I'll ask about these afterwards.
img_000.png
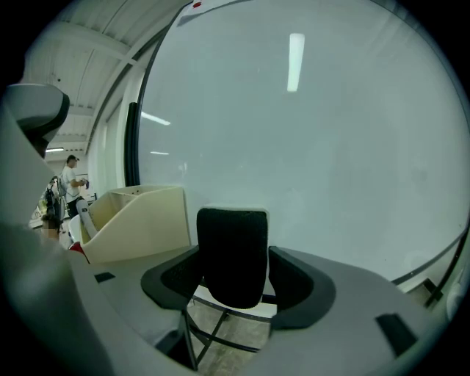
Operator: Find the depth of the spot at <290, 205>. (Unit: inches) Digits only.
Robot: 3.4
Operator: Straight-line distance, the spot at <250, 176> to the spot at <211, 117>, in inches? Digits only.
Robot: 2.8
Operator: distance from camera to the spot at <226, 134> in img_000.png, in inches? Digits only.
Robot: 3.8
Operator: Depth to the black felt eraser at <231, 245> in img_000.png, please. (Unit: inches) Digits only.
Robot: 3.2
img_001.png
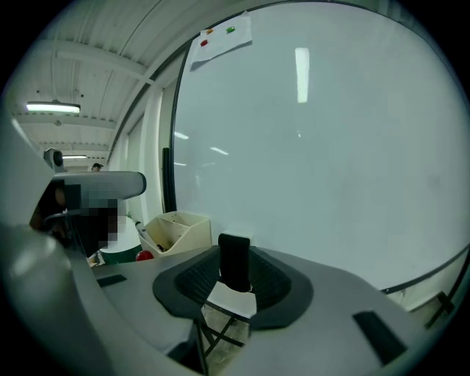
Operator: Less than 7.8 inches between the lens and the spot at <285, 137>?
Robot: yes
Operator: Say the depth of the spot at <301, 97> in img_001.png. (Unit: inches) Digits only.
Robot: 4.9
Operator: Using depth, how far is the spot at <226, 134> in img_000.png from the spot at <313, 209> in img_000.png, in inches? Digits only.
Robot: 4.0
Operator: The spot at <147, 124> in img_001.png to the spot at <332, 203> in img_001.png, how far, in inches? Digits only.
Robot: 75.5
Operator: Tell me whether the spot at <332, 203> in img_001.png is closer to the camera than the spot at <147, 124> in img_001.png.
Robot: yes
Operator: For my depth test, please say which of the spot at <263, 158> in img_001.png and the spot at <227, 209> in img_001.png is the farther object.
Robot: spot at <227, 209> in img_001.png
